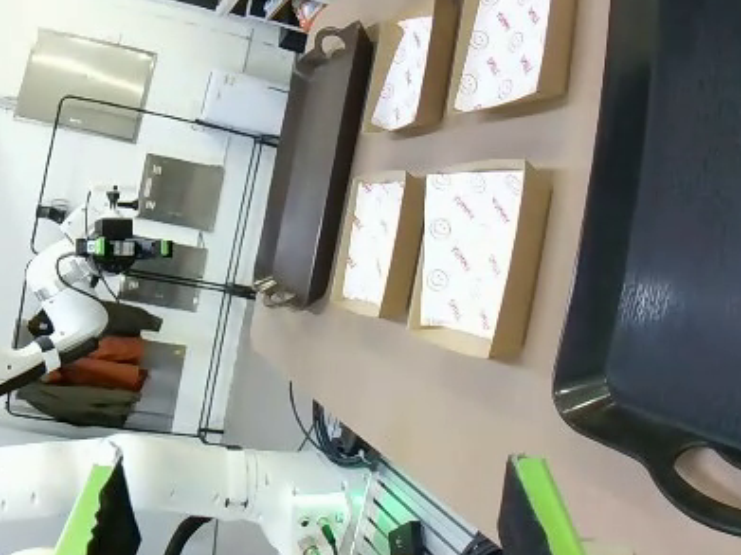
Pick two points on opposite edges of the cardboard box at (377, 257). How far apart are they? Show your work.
True span ≈ 15.0 cm
Endpoints: (367, 316), (392, 172)
Span in the image = √((392 - 367)² + (316 - 172)²) = 146 px
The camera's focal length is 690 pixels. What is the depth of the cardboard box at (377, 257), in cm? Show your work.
Distance = focal length · true span / span in the image = 690 · 15.0 / 146 = 70.9 cm
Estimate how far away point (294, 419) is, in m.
3.350
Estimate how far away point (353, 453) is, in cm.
100.0
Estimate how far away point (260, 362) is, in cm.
399.8
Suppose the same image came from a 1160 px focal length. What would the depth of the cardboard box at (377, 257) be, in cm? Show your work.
Distance = focal length · true span / span in the image = 1160 · 15.0 / 146 = 119.2 cm
